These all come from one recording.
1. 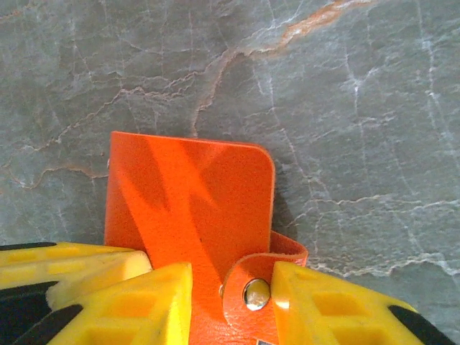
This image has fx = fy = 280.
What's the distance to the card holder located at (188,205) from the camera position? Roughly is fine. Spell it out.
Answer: Ten centimetres.
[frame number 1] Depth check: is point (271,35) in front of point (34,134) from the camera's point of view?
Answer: Yes.
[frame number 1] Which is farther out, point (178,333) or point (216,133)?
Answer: Point (216,133).
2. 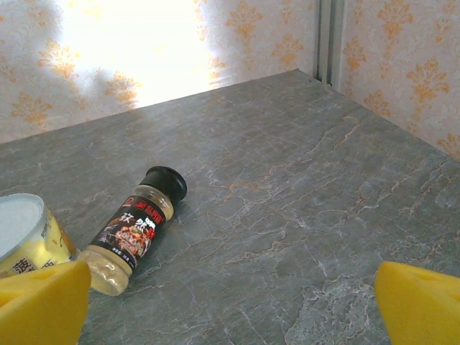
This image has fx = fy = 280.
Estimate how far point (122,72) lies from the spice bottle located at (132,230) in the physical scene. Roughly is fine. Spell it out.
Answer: Thirty-two centimetres.
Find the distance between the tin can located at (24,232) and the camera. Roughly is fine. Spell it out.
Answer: Seventeen centimetres.
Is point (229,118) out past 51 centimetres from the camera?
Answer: No.
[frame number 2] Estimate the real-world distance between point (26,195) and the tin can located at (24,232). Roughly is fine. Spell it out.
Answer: Four centimetres.
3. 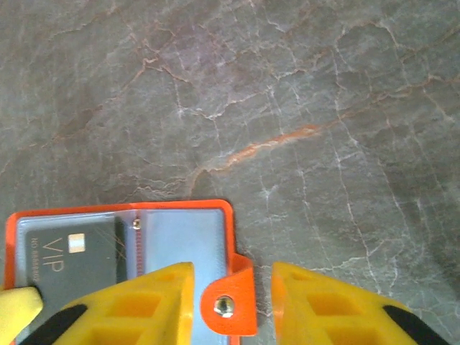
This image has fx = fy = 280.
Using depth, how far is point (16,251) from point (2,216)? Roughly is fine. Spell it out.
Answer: Nineteen centimetres.
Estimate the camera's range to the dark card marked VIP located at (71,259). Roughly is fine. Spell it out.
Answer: Seventeen centimetres.
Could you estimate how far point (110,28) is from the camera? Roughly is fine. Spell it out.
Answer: Twenty-two centimetres.
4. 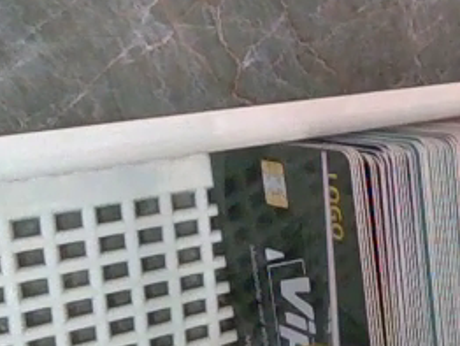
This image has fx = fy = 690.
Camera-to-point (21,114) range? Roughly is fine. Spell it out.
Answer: Seventeen centimetres.
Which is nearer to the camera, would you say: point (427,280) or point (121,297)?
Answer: Point (427,280).
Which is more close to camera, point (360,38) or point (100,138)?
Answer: Point (100,138).
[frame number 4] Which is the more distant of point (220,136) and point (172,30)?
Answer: Point (172,30).
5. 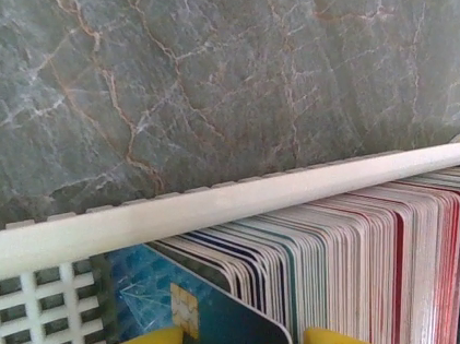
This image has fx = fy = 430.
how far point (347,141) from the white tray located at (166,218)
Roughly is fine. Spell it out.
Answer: Ten centimetres.
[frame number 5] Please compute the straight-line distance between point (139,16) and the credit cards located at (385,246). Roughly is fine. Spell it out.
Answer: Nine centimetres.
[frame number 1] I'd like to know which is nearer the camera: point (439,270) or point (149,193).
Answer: Point (439,270).
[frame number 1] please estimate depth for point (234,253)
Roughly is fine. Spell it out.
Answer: Nine centimetres.
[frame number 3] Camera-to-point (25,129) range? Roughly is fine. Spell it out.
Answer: Twenty-nine centimetres.
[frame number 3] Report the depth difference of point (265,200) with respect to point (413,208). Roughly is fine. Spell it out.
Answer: Three centimetres.
